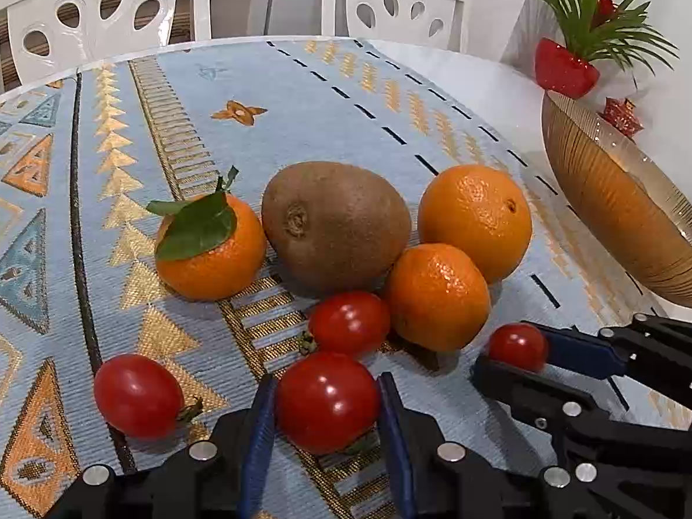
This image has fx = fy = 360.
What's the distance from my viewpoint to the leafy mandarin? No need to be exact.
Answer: 123mm
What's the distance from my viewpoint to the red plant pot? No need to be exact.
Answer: 518mm
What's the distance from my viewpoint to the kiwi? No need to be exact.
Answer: 124mm
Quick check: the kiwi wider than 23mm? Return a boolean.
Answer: true
